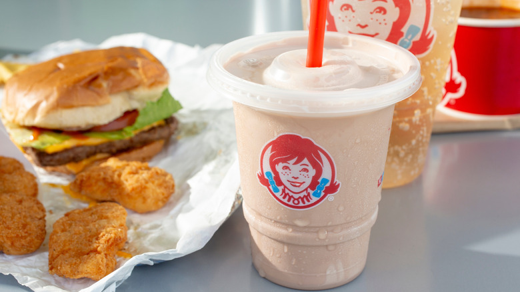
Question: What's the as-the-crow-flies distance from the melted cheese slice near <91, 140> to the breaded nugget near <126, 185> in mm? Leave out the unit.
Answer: 62

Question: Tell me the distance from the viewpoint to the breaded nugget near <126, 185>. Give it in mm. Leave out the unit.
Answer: 418

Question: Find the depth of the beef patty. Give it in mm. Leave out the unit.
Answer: 472

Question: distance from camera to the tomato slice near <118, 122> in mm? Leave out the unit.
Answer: 474

